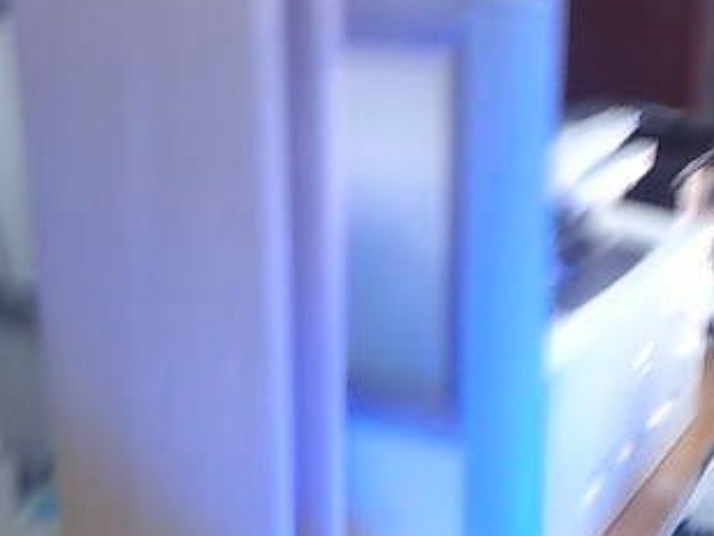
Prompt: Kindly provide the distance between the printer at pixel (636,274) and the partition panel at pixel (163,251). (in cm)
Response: 45.3 cm

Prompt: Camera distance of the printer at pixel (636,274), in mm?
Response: 917 mm

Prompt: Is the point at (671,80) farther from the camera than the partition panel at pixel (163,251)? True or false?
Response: true

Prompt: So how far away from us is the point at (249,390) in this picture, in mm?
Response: 634 mm

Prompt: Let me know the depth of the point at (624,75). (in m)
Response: 2.071 m

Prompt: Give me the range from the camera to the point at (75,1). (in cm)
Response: 63.5 cm

